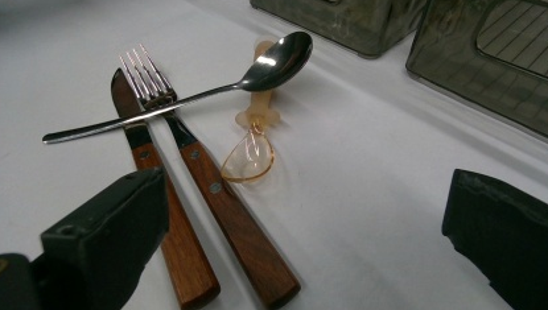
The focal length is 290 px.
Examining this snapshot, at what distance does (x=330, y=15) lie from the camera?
0.695 feet

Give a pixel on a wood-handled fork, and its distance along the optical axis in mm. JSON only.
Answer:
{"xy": [196, 151], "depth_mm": 159}

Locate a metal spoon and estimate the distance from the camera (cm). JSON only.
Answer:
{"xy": [274, 63], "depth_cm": 16.7}

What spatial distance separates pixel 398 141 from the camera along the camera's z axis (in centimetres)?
16.1

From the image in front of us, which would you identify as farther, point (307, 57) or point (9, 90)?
point (9, 90)

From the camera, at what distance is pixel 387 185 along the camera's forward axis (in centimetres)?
14.4

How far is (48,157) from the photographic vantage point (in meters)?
0.178

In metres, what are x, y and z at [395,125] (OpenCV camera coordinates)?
(0.072, -0.017, 0.169)

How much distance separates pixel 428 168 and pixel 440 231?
35 millimetres

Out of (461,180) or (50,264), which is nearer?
(50,264)

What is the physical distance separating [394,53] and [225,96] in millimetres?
129

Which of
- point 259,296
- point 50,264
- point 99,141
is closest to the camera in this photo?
point 50,264

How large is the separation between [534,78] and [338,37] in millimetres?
123

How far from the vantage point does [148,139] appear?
173mm

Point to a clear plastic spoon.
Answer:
(251, 157)

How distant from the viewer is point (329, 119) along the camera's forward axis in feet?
0.579

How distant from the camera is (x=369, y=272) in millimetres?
120

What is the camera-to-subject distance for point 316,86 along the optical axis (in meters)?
0.197

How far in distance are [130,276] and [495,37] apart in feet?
0.898

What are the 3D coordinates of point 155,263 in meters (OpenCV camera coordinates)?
(-0.054, 0.049, 0.129)
